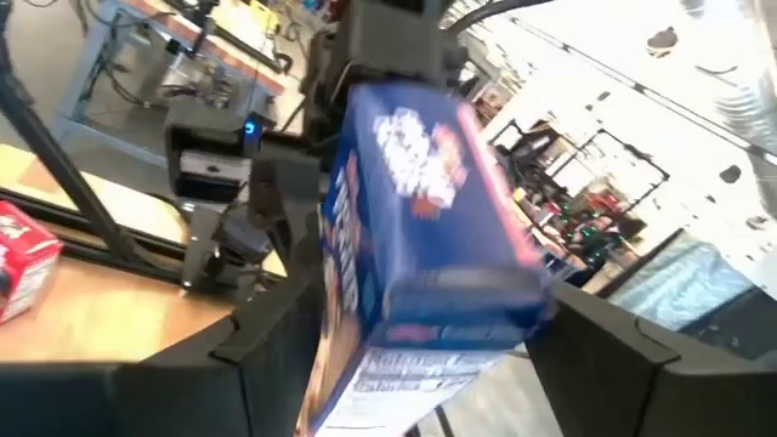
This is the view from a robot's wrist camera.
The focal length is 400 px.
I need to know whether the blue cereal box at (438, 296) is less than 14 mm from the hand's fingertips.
No

